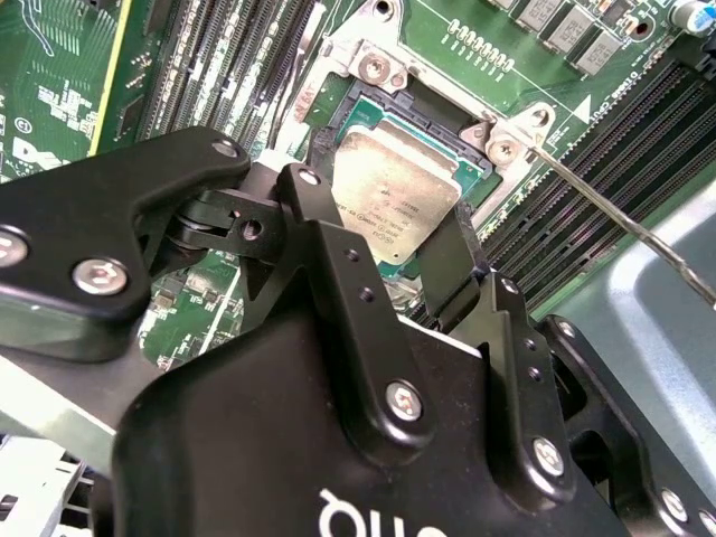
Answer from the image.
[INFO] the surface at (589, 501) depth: 3.1 in.
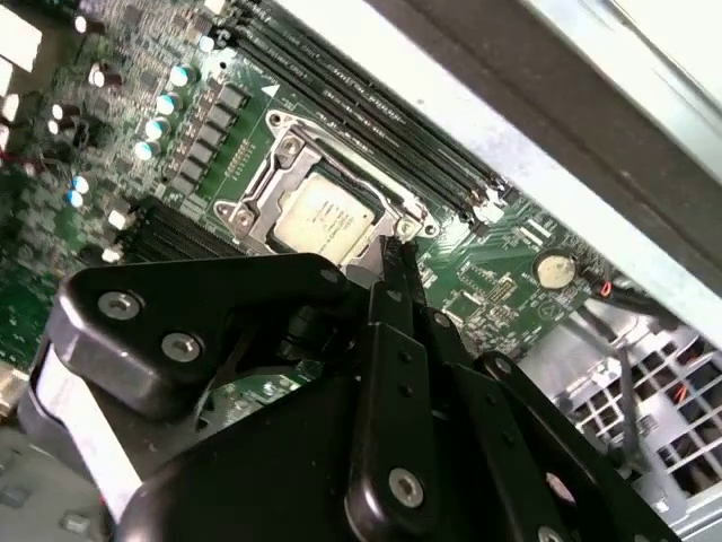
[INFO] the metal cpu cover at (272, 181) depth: 7.3 in.
